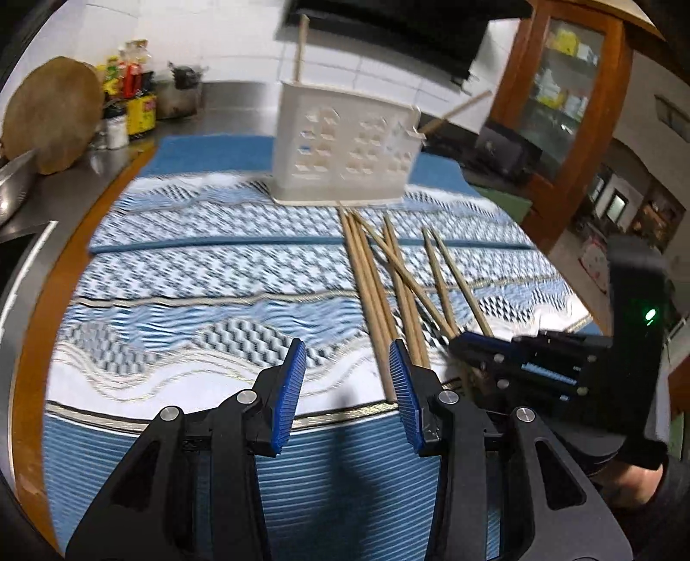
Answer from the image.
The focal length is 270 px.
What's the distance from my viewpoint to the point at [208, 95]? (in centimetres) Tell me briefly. 73.6cm, roughly.
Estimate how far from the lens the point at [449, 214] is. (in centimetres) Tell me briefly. Estimated at 38.3cm.
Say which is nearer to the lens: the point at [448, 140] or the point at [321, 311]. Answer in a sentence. The point at [321, 311] is in front.
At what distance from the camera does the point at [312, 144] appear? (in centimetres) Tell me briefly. Approximately 25.8cm.
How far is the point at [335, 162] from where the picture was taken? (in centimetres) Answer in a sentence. The depth is 28.4cm.
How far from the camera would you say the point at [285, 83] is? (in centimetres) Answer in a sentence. The depth is 21.2cm.
